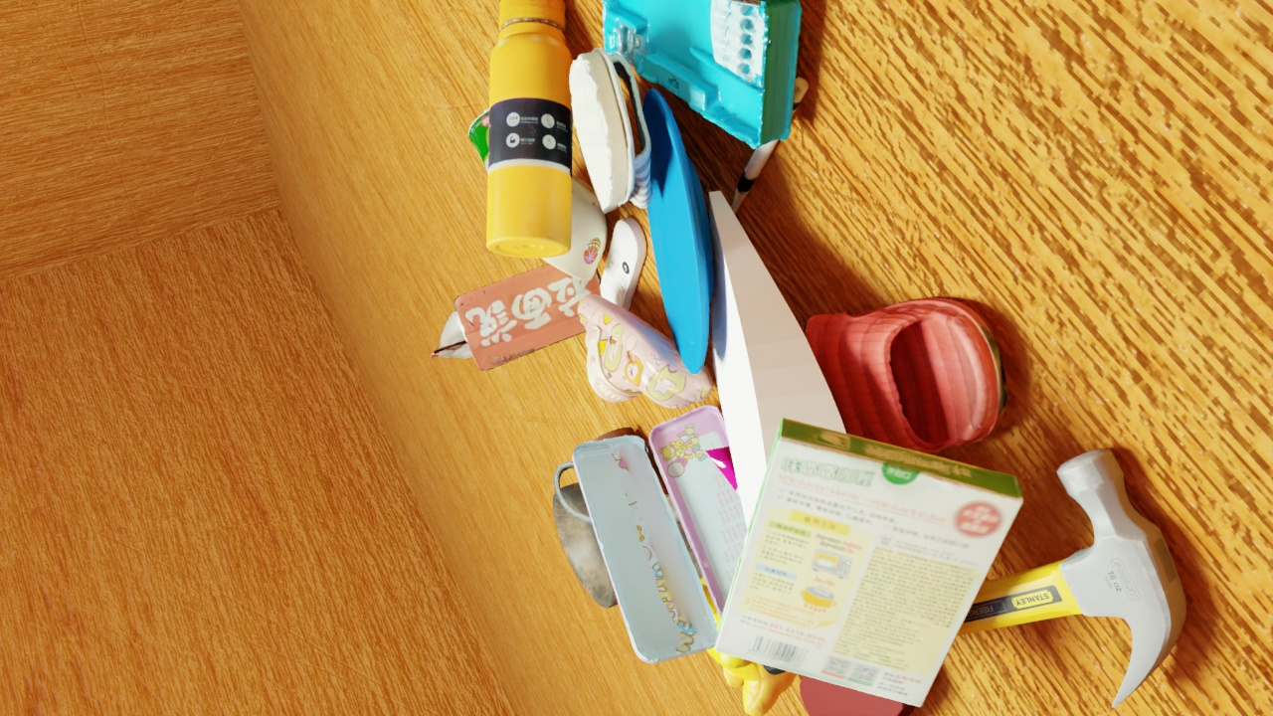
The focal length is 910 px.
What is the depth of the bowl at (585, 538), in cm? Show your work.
Edges: (566, 485), (606, 608)
Real span ≈ 16.5 cm
Span in the image = √((606 − 566)² + (608 − 485)²) = 129 px
Distance from the camera = focal length × real span / span in the image = 910 × 16.5 / 129 = 116.4 cm
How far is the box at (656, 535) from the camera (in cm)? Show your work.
Edges: (628, 434), (695, 653)
Real span ≈ 19.6 cm
Span in the image = √((695 − 628)² + (653 − 434)²) = 229 px
Distance from the camera = focal length × real span / span in the image = 910 × 19.6 / 229 = 77.9 cm
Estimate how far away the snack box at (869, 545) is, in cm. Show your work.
Edges: (748, 526), (978, 592)
Real span ≈ 13.9 cm
Span in the image = √((978 − 748)² + (592 − 526)²) = 239 px
Distance from the camera = focal length × real span / span in the image = 910 × 13.9 / 239 = 52.9 cm
